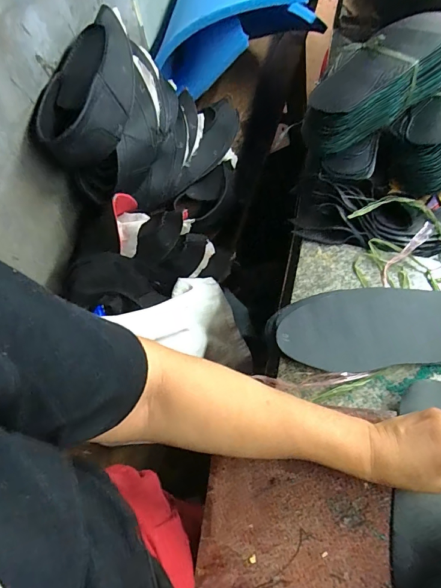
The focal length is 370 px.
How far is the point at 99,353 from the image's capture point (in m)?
0.239

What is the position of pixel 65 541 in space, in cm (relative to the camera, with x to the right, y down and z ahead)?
(-7.6, 12.2, 18.4)

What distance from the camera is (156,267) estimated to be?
707 millimetres

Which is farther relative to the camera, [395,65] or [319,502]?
[395,65]

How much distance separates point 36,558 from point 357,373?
34.3cm

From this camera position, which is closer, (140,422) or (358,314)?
(140,422)

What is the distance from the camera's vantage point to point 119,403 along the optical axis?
0.256 metres

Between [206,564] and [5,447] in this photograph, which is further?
[206,564]

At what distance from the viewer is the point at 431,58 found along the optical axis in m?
0.505

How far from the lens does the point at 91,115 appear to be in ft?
2.029

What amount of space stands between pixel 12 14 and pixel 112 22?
16.5 cm

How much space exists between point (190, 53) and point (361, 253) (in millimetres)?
635

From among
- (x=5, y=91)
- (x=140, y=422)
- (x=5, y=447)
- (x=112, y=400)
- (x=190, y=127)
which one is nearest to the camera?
(x=5, y=447)

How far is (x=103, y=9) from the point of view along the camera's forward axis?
0.674m

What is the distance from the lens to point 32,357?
19.7cm

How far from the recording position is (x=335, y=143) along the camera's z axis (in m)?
0.520

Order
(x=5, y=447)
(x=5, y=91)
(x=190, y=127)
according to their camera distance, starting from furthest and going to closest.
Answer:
(x=190, y=127) > (x=5, y=91) > (x=5, y=447)

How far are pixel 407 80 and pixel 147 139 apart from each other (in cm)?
44.4

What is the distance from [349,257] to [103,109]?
47.3 centimetres

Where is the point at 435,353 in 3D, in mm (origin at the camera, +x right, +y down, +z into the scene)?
(249, 69, 406)

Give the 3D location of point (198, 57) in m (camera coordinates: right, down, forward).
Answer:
(-0.046, -0.526, 0.828)

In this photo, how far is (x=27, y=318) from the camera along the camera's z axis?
20.3 centimetres

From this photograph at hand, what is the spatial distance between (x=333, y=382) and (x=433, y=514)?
15.7cm
